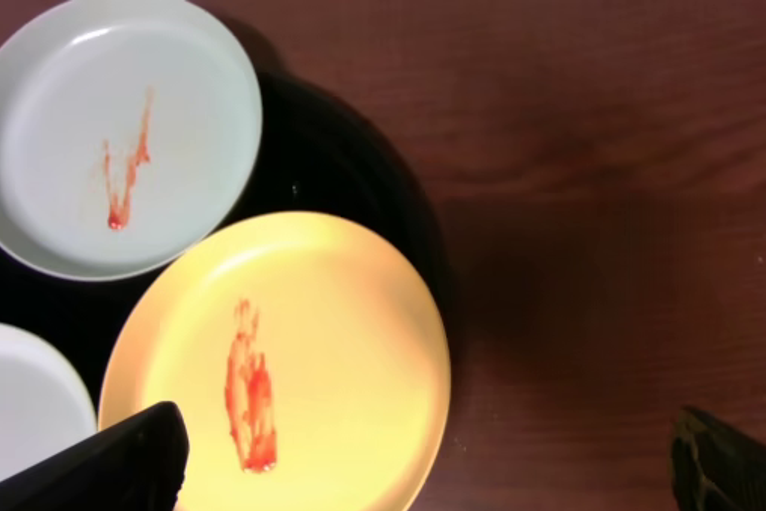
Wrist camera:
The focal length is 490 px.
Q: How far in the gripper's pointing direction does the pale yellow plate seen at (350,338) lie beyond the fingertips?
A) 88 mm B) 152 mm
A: B)
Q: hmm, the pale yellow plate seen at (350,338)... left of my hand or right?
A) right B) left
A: B)
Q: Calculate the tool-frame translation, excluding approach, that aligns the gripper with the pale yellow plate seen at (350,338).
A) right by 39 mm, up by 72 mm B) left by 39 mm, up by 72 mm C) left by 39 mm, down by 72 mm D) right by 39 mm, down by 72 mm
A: C)
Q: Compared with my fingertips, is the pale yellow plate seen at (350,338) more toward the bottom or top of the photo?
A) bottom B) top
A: B)
